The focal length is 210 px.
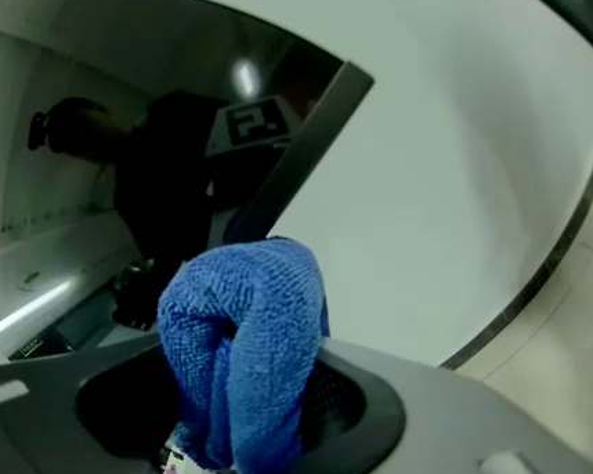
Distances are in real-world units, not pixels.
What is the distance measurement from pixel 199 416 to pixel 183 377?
2.1cm

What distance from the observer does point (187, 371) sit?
0.065 meters

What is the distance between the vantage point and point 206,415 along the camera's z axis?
0.067m

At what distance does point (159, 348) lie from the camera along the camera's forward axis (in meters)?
0.067

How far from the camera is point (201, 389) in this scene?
0.066 metres

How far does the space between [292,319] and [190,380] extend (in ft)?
0.157

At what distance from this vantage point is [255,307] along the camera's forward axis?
0.216 feet

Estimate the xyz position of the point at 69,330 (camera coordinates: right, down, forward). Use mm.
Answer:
(-3865, 1769, 2147)

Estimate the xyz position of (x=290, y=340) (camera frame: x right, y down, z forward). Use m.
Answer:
(-0.001, 0.035, 0.068)

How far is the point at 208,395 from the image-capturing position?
68mm

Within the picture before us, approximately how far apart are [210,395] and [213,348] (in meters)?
0.022

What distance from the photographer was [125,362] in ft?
0.163

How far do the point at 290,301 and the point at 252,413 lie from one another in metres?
0.045

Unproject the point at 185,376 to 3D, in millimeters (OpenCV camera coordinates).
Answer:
(-40, 55, 65)

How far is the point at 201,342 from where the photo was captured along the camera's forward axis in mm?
66

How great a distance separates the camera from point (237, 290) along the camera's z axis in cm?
6.6
